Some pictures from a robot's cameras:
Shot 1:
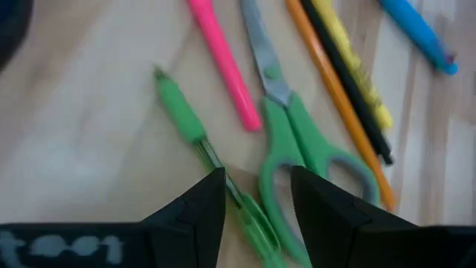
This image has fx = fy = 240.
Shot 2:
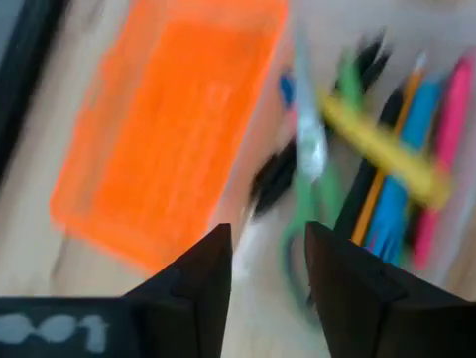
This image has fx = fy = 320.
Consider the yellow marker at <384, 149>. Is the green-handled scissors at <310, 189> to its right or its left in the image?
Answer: left
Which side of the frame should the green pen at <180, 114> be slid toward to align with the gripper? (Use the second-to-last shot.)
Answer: right
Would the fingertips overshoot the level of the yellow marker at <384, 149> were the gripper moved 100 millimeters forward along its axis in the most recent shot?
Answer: yes
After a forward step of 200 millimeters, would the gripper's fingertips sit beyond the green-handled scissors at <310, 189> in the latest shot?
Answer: yes
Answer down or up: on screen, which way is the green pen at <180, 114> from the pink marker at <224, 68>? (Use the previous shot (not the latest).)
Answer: down
